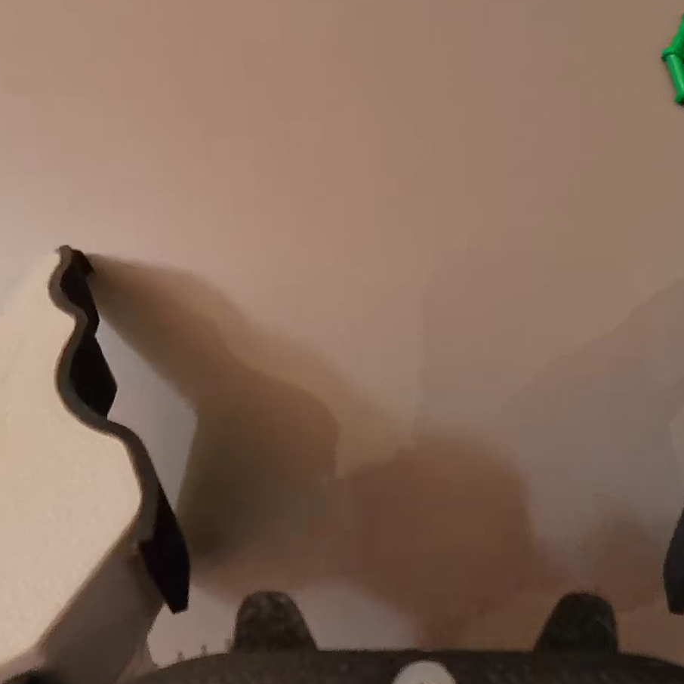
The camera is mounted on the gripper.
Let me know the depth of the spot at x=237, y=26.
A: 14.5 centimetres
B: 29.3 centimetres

A: 14.5 centimetres

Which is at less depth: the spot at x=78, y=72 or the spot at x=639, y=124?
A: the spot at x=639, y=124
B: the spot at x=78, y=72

A: the spot at x=639, y=124

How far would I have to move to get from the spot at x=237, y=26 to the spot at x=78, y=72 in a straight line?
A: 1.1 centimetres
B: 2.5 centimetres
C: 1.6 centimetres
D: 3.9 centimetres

D: 3.9 centimetres

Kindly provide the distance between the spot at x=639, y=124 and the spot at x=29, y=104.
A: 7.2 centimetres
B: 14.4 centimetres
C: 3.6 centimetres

B: 14.4 centimetres

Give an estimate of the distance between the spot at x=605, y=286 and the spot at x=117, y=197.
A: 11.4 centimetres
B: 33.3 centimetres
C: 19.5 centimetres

A: 11.4 centimetres

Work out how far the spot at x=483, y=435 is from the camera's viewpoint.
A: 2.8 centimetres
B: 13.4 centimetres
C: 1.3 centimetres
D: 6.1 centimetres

B: 13.4 centimetres

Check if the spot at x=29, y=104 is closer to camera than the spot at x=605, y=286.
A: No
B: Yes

A: No

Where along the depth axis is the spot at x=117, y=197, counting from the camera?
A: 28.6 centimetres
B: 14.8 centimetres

B: 14.8 centimetres

